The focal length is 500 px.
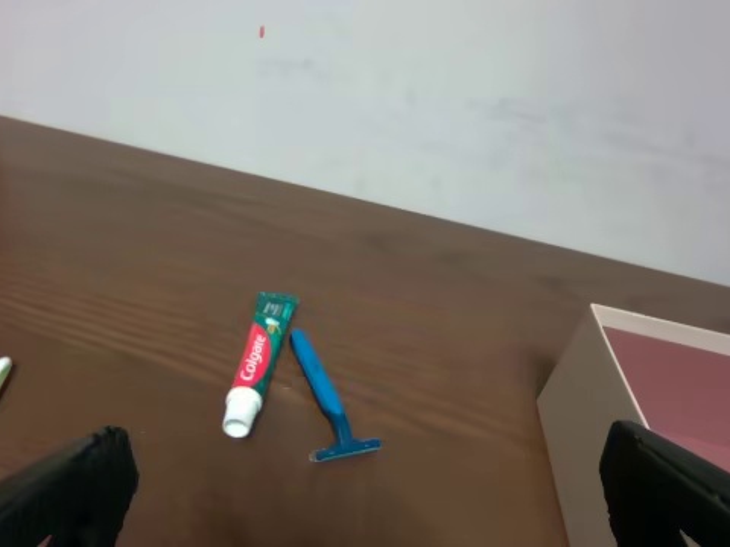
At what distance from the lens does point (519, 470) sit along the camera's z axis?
12.26 inches

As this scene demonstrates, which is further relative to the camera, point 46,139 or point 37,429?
point 46,139

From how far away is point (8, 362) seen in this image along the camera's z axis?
292mm

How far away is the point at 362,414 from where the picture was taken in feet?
1.069

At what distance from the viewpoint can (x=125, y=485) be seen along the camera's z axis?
92 mm

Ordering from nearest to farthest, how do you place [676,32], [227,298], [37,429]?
[37,429] < [227,298] < [676,32]

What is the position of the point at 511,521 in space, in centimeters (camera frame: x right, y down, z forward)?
(8.3, 14.1, 27.9)

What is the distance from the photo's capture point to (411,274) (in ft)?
1.610

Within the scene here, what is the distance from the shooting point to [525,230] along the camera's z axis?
2.013ft

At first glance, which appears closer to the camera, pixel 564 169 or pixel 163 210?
pixel 163 210

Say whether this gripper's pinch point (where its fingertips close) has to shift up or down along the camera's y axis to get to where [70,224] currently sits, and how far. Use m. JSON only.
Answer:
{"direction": "up", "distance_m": 0.080}

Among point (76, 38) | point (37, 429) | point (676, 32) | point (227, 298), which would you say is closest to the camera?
point (37, 429)

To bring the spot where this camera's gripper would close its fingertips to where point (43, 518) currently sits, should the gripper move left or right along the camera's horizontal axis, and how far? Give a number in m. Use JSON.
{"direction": "left", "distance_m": 0.043}

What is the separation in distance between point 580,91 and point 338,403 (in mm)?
430

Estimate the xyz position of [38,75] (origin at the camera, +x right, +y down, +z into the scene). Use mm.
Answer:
(-402, -245, 597)

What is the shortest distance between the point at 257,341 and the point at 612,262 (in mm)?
472

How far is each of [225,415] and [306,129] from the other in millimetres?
396

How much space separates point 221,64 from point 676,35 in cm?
47.9

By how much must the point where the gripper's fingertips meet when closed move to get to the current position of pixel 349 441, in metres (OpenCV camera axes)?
(-0.007, 0.066, 0.198)

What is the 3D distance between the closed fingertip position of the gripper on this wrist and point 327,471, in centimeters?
20.6

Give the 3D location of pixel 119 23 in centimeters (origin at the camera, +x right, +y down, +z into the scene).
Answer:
(-28.0, -28.5, 55.5)

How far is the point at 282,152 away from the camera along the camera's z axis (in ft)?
1.986

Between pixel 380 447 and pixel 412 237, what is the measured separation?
0.298 metres

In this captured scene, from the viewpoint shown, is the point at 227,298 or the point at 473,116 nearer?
the point at 227,298

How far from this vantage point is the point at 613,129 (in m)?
0.541

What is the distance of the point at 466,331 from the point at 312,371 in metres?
0.157

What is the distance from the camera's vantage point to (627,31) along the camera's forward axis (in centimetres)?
49.3
